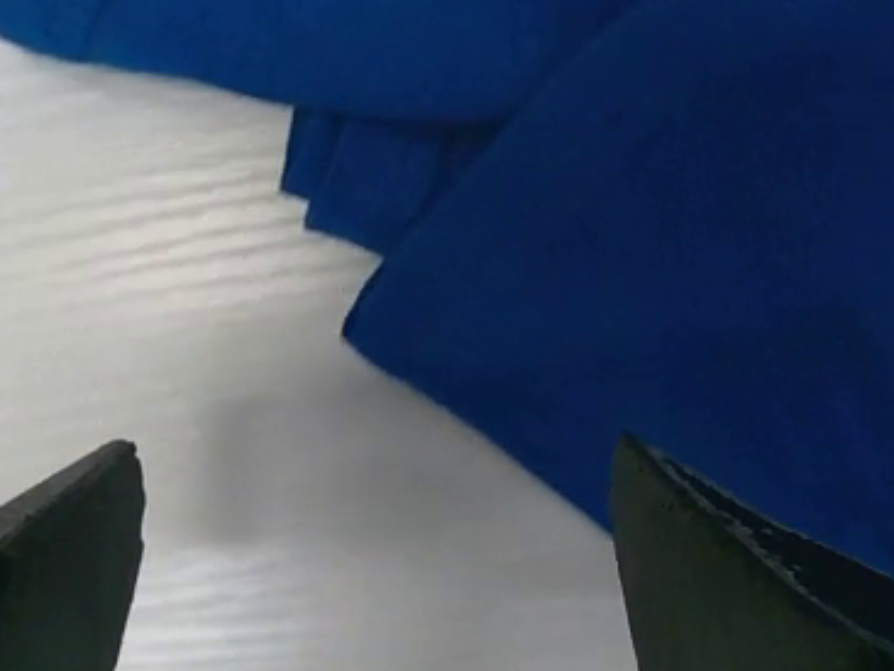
Suppose you drive the end effector forward by 2 cm. Would you still come up short of the blue cloth at (795, 108)? Write 1 for yes and 0 for no.

1

With respect to the gripper, is the blue cloth at (795, 108) located on the left or on the right?

right

